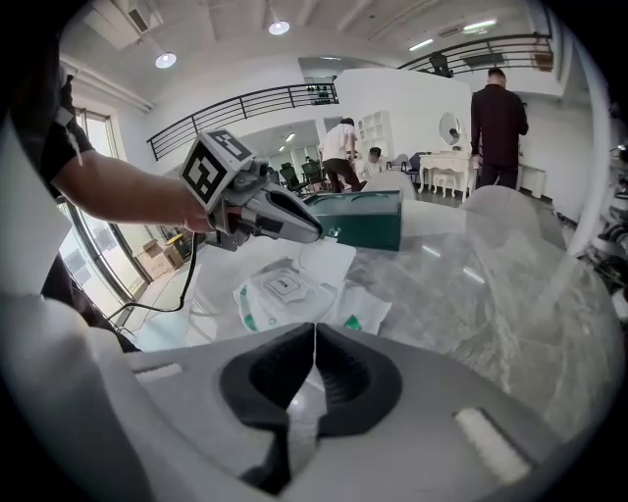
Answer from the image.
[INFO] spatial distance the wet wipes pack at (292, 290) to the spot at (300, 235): 71mm.
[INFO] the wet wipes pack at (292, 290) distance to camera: 178mm.
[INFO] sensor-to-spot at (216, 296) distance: 273mm.
